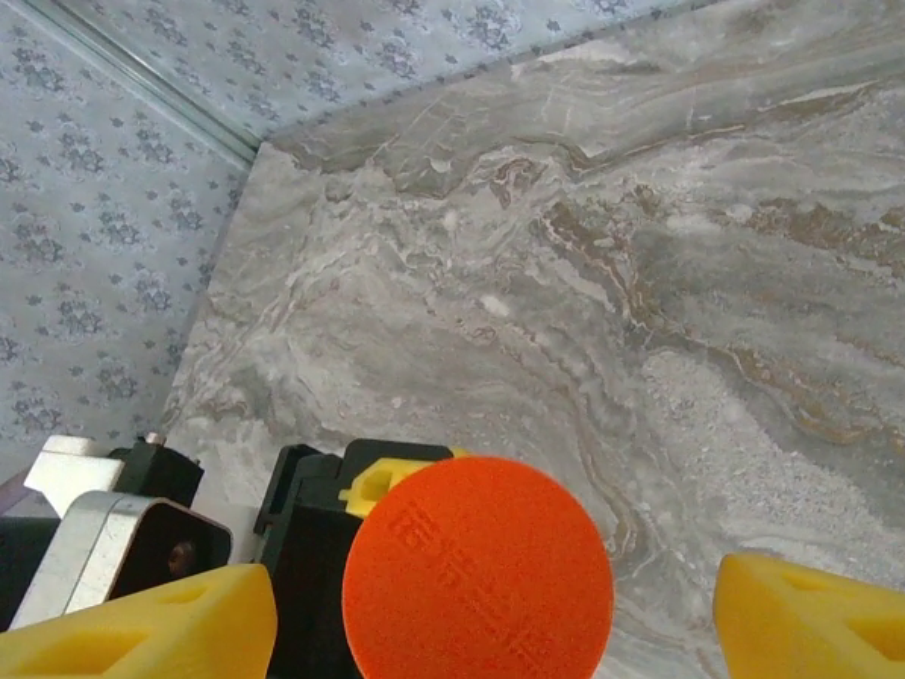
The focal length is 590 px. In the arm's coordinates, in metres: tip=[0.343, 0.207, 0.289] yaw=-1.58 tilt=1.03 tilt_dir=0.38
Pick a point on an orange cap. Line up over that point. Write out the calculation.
Orange cap: pixel (479, 579)
Spot straight below the gripper: (524, 593)
Offset right in the picture: about -0.007 m
Offset up in the picture: about 0.003 m
Picture right, in the arm's axes = (cos(yaw), sin(yaw)) = (cos(-1.58), sin(-1.58)) = (-0.009, -1.000)
Picture up, in the arm's axes = (-sin(yaw), cos(yaw)) = (1.000, -0.009)
Move = offset right * picture right + offset up * picture up = -0.007 * (-0.009, -1.000) + 0.003 * (1.000, -0.009) = (0.003, 0.007) m
Goal = tip + move = (0.343, 0.207) + (0.003, 0.007) = (0.346, 0.214) m
Length of the move = sqrt(0.003^2 + 0.007^2) = 0.008 m
Lined up before moving (within 0.02 m)? 0.008 < 0.02, so yes
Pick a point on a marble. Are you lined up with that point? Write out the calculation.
Marble: pixel (652, 264)
Spot straight below the gripper: (524, 593)
Offset right in the picture: about -0.027 m (as if seen from straight overhead; perspective puts the point's pixel right of the landing spot)
Offset up in the picture: about 0.236 m
Picture right, in the arm's axes = (cos(yaw), sin(yaw)) = (cos(-1.58), sin(-1.58)) = (-0.009, -1.000)
Picture up, in the arm's axes = (-sin(yaw), cos(yaw)) = (1.000, -0.009)
Move = offset right * picture right + offset up * picture up = -0.027 * (-0.009, -1.000) + 0.236 * (1.000, -0.009) = (0.236, 0.025) m
Goal = tip + move = (0.343, 0.207) + (0.236, 0.025) = (0.579, 0.232) m
Length of the move = sqrt(0.236^2 + 0.025^2) = 0.237 m
Lined up (within 0.02 m)? 0.237 >= 0.02, so no
